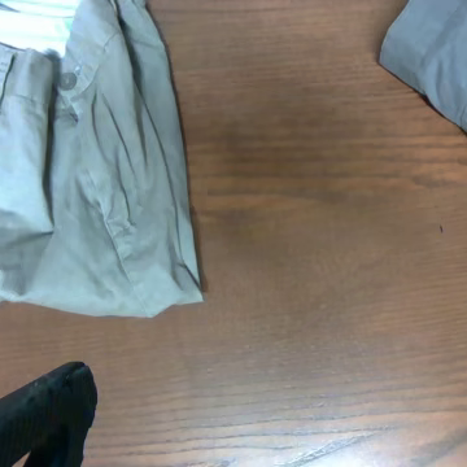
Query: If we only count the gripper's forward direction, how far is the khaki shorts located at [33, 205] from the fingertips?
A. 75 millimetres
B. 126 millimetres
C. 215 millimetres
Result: C
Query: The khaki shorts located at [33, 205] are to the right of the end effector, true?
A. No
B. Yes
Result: A
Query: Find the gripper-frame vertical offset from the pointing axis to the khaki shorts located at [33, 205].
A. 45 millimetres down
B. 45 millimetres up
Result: A
